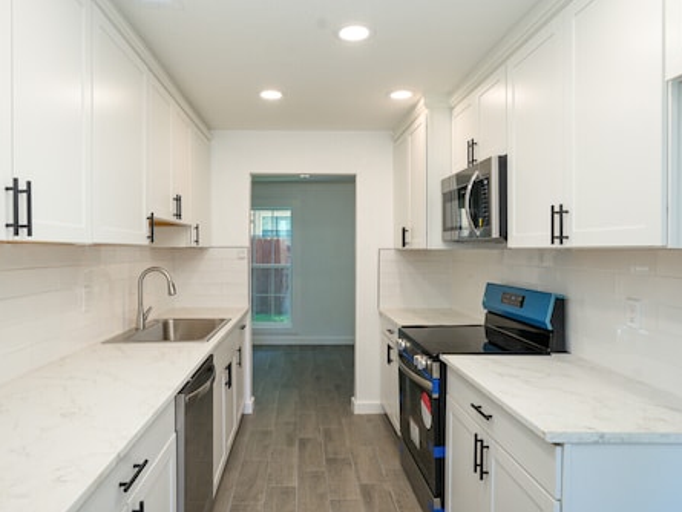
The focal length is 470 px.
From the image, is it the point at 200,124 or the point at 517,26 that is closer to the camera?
the point at 517,26

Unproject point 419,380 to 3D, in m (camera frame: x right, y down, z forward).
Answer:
(0.40, 0.66, 2.53)

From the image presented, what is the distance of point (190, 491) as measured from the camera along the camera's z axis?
1.89 m

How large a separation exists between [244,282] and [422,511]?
7.17ft

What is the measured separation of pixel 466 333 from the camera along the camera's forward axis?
2865mm

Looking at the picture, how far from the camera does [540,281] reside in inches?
104

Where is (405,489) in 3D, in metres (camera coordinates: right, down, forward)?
(0.37, 1.37, 2.81)

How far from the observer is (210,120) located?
361cm

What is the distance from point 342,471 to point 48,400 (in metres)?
2.06

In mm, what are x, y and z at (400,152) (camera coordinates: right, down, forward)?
(469, -834, 3838)

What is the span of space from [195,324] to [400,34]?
6.99 ft

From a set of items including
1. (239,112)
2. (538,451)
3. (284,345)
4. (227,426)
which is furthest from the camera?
(284,345)

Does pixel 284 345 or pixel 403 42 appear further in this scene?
pixel 284 345

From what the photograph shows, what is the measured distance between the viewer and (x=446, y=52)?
2.45 meters

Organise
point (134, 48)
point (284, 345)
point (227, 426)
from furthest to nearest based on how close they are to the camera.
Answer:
point (284, 345), point (227, 426), point (134, 48)

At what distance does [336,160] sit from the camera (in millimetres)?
4024

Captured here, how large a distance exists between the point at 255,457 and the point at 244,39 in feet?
8.46

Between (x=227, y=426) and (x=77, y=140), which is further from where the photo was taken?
(x=227, y=426)

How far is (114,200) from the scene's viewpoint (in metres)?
1.83

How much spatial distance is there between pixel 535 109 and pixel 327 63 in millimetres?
1097

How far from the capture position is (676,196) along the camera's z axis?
4.44 ft

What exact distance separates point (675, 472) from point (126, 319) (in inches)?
104

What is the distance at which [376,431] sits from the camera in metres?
3.68
